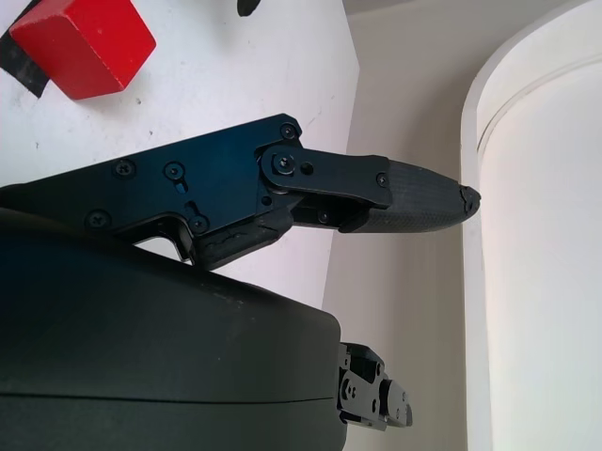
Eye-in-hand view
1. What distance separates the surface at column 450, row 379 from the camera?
I'd say 794 mm.
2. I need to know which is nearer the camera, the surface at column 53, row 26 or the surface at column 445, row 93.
the surface at column 53, row 26
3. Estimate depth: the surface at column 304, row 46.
Depth: 625 mm.
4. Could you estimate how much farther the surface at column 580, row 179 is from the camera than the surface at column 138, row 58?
About 663 mm further away.
